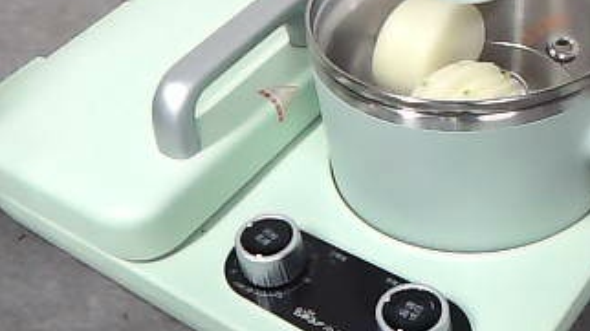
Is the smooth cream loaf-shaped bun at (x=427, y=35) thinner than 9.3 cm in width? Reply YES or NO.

YES

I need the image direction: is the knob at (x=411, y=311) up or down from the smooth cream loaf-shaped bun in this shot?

down

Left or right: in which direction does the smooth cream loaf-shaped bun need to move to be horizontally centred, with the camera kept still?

left

